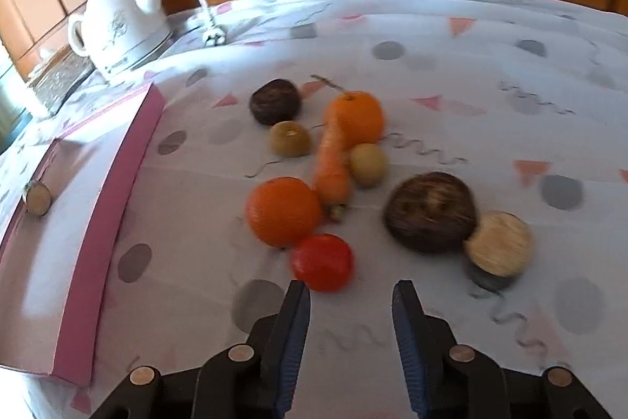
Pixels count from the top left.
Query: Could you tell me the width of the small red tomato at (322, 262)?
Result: 29mm or so.
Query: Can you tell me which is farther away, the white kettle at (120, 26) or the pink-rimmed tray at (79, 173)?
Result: The white kettle lies farther out.
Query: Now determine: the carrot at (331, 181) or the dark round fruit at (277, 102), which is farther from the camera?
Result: The dark round fruit, by depth.
